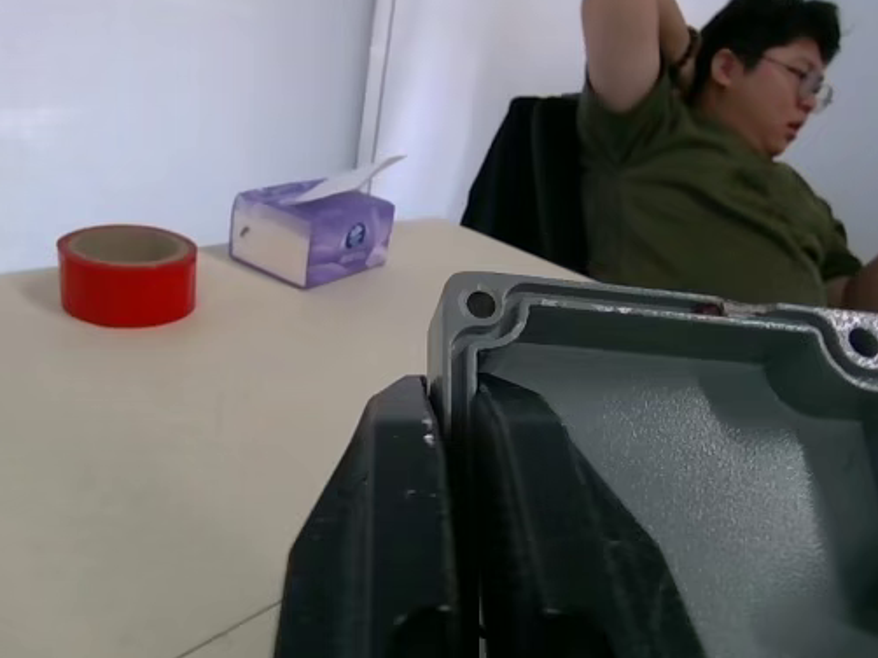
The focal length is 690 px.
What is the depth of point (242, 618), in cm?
27.7
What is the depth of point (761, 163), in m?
0.940
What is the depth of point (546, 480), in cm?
6.6
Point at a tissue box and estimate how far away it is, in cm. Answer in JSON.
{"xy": [319, 240], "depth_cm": 59.0}
